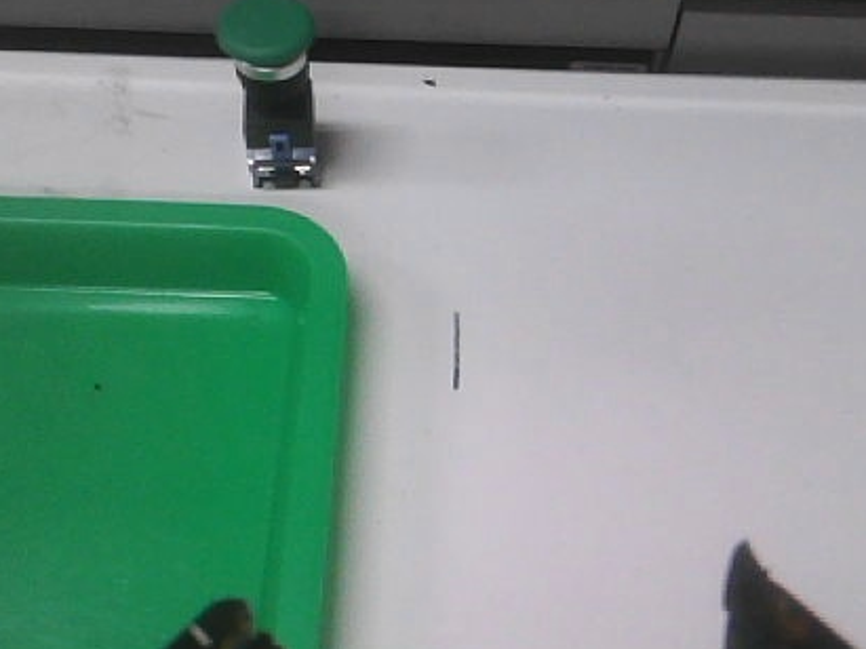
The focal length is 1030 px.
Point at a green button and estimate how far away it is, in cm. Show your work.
Location: (264, 30)
Opposite edges: (218, 30), (315, 30)
Span in pixels = 315 − 218 = 97 px
Actual span ≈ 3.7 cm
Depth = focal length × actual span / span in pixels = 1030 × 3.7 / 97 = 39.3 cm
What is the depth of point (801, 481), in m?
0.394
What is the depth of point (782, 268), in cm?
45.2
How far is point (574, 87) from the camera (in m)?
0.506
